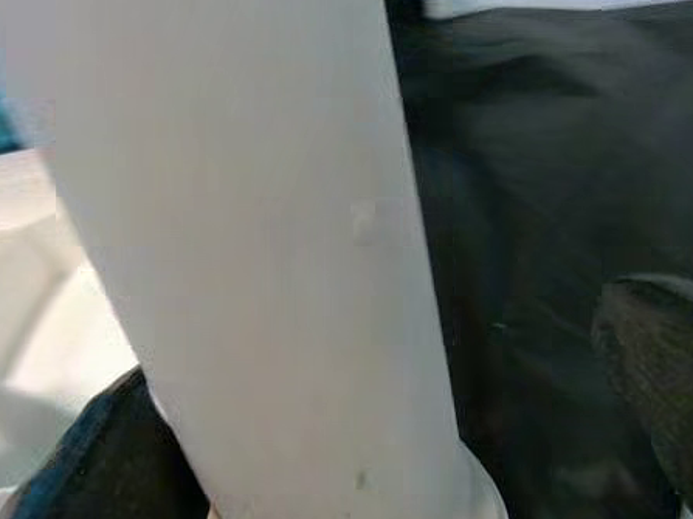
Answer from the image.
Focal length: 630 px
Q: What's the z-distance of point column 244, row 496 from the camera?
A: I'd estimate 0.070 metres.
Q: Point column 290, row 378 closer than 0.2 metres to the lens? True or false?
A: True.
